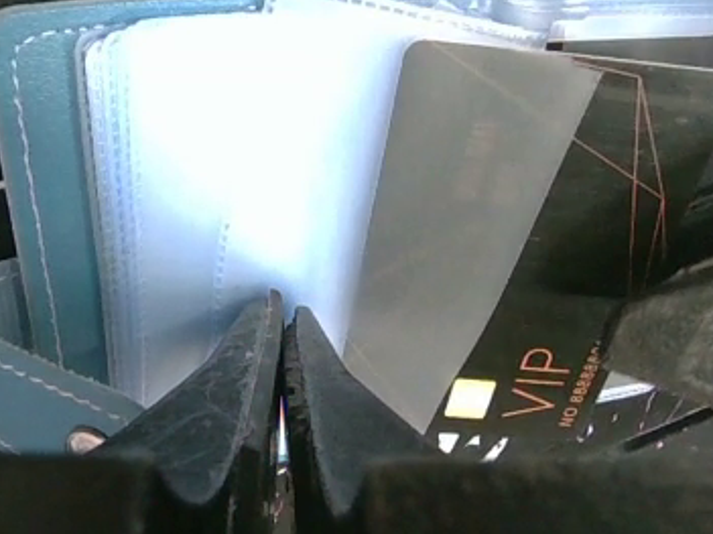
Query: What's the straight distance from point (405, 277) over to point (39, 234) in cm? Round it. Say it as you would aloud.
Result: six centimetres
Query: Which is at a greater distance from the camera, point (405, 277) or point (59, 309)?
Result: point (405, 277)
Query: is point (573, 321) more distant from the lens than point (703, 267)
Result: yep
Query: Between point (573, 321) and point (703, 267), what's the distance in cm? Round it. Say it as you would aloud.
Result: three centimetres
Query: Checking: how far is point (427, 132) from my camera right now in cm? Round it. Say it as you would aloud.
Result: thirteen centimetres
